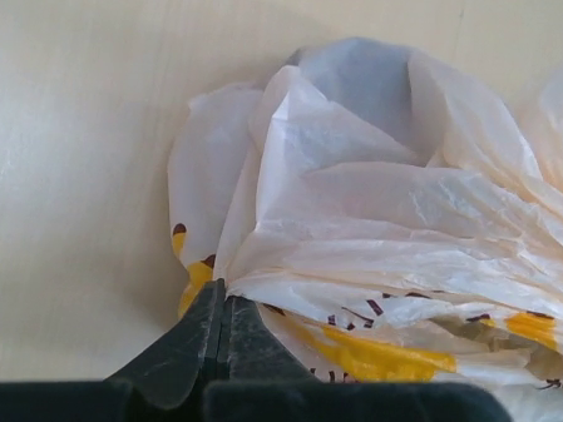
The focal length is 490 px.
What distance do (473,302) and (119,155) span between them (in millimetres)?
174

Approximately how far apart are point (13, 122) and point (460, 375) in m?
0.213

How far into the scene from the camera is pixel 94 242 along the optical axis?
235 millimetres

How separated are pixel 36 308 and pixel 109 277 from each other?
0.037 m

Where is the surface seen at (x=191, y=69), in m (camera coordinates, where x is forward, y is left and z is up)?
(0.262, 0.048, 0.075)

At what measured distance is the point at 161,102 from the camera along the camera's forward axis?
0.254m

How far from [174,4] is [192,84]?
0.042m

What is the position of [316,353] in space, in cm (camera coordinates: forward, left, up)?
(15.4, -1.1, -4.5)

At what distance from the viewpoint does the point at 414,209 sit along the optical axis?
0.544ft

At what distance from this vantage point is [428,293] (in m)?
0.153

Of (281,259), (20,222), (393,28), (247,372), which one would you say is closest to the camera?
(247,372)

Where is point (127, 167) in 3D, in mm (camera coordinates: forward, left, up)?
(244, 78, 22)

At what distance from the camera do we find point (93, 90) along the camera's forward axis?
0.779 feet

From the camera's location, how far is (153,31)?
0.253m

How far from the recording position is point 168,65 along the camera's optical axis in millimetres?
256

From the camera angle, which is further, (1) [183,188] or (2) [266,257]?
(1) [183,188]

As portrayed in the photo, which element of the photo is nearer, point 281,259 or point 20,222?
point 281,259

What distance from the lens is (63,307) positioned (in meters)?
0.227

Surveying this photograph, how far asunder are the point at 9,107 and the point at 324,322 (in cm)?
17.6

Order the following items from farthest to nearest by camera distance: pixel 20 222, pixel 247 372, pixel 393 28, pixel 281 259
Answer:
pixel 393 28, pixel 20 222, pixel 281 259, pixel 247 372

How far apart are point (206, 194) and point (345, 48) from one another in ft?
0.425

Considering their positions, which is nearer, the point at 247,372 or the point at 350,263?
the point at 247,372

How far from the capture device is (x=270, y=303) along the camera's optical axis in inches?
5.47
